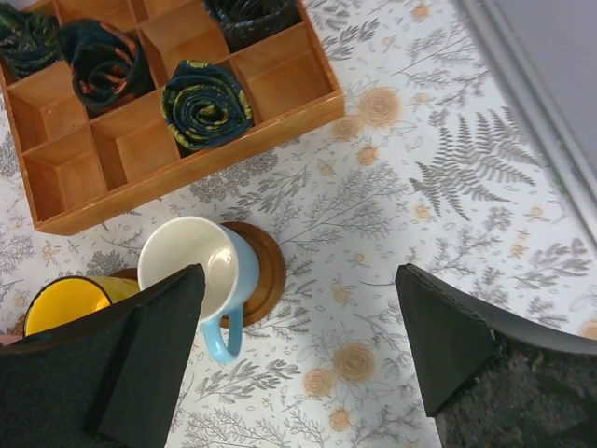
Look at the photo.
Are the gripper fingertips closer than 16 centimeters to the yellow mug? No.
how far to the light blue cup from the fingertips Approx. 20.0 centimeters.
